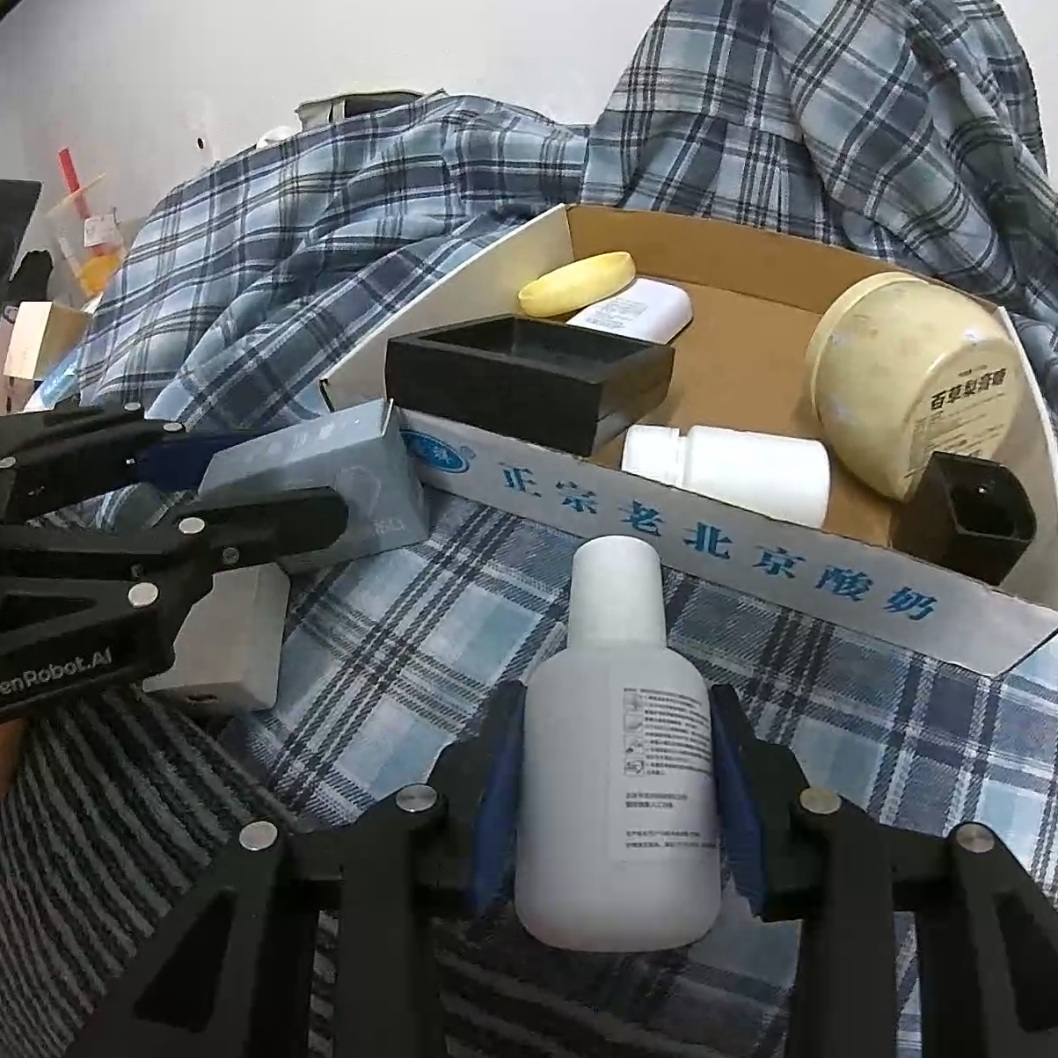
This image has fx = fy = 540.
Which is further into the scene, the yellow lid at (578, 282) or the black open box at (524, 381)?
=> the yellow lid
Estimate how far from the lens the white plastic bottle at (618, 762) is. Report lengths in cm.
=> 8.8 cm
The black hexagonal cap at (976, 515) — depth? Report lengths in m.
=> 0.123 m
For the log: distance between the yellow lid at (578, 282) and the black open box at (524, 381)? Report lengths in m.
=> 0.132 m
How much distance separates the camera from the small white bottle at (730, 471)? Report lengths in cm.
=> 14.0 cm
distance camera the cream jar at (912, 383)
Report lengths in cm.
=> 12.5 cm
